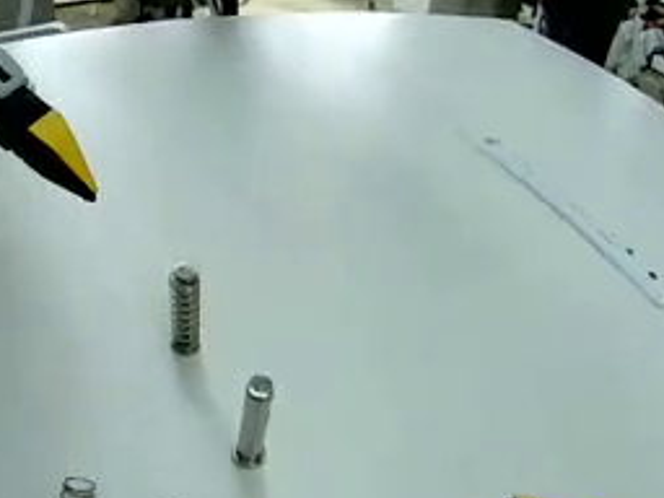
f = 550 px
[request] How far back from the lens is point (621, 94)? Roughly is fine. Write numbers in words.
[reply] eighty-eight centimetres
[request] Which of these two is further from the camera: point (115, 89), point (110, 188)?
[reply] point (115, 89)
[request] Let me know the depth of point (195, 175). Roughly is fine. Write numbers in words.
[reply] forty-four centimetres
[request] Which is farther away in this picture, point (221, 294) or point (426, 159)?
[reply] point (426, 159)
[request] Report the depth value at point (566, 172). Roughly is fine. Write numbers in words.
[reply] fifty-seven centimetres
